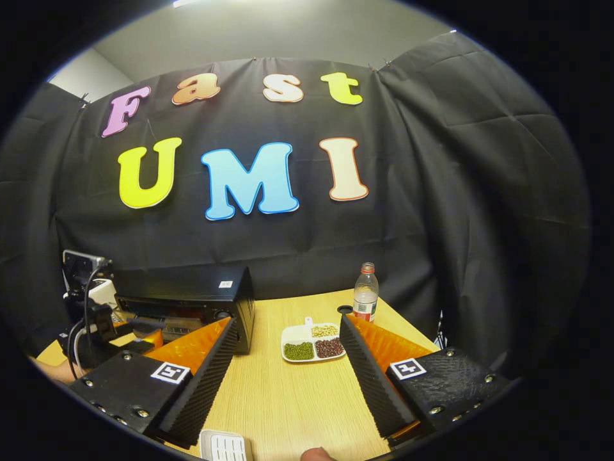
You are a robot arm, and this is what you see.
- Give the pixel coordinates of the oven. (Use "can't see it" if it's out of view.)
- (192, 291)
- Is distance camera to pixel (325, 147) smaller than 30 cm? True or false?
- False
